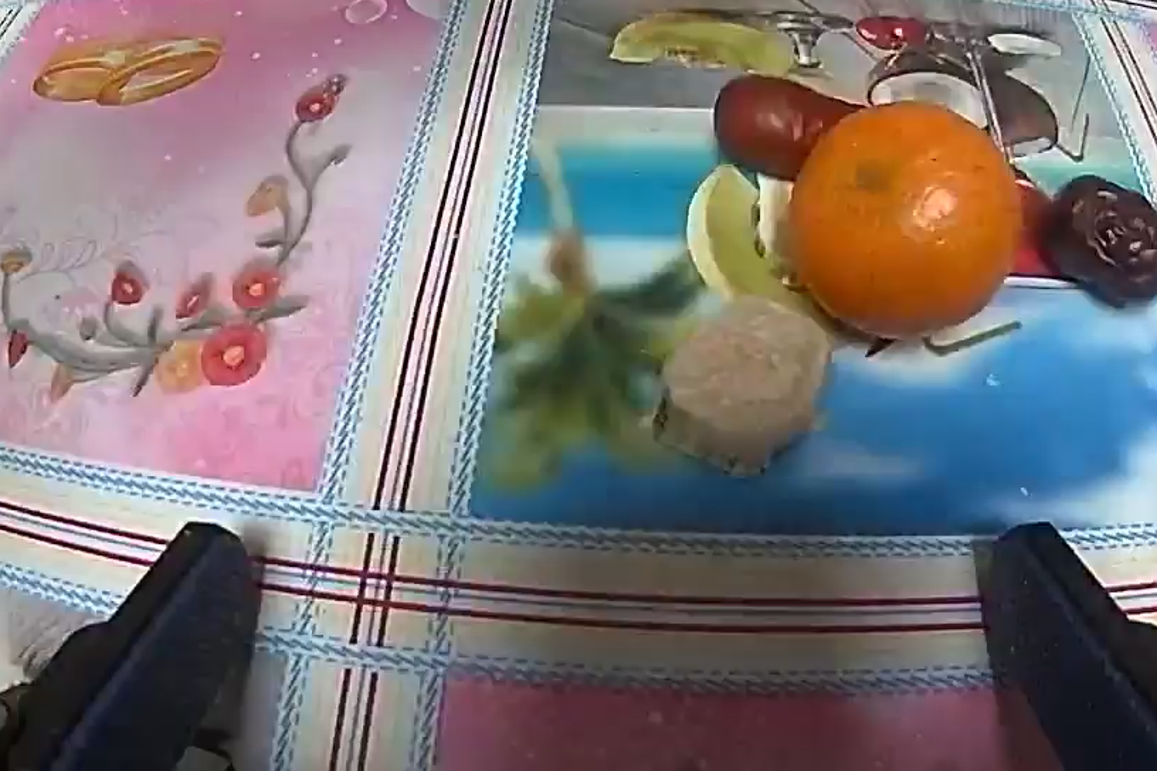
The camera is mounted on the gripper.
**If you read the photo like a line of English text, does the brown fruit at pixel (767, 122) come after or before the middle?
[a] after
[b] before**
a

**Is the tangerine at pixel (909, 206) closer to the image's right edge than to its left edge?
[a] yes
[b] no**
a

